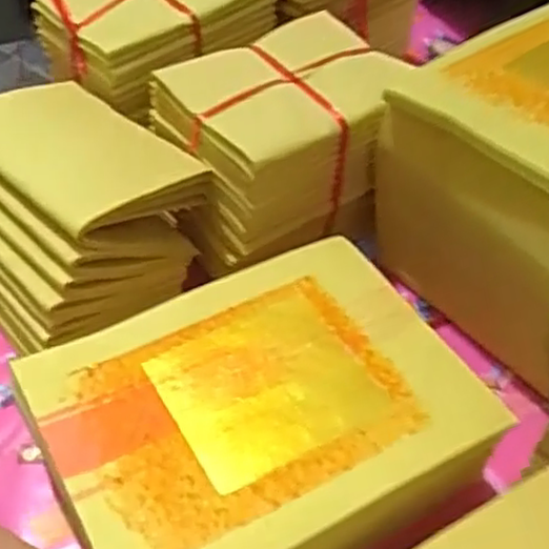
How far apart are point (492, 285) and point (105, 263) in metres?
0.257

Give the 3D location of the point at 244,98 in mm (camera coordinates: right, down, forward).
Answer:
(-21, -119, 501)

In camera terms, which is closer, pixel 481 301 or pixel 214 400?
pixel 214 400

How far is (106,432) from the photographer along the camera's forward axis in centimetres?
37.0

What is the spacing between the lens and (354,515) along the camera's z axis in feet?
1.163

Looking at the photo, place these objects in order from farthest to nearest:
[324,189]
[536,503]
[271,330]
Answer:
[324,189]
[271,330]
[536,503]

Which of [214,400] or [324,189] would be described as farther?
[324,189]

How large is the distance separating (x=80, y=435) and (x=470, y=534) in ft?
0.638

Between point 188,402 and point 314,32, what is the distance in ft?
1.022

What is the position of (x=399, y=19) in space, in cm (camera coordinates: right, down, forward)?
(11.4, -23.5, 70.3)

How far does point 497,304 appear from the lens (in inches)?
20.30

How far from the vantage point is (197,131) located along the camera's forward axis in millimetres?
479

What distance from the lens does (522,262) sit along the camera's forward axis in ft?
1.559

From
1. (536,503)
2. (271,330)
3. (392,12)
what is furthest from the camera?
(392,12)

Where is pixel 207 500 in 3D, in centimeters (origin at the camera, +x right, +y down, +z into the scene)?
(-3.2, 10.9, 35.3)

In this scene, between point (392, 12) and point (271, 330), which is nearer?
point (271, 330)

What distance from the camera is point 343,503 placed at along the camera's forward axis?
1.172 feet

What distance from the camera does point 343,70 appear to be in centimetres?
53.1

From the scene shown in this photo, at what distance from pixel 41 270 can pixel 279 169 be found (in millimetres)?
165

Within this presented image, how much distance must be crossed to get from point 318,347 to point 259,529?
11.2cm

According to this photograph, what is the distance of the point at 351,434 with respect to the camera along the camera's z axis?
38.2 centimetres

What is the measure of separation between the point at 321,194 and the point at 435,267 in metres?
0.099

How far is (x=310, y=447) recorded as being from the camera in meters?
0.376
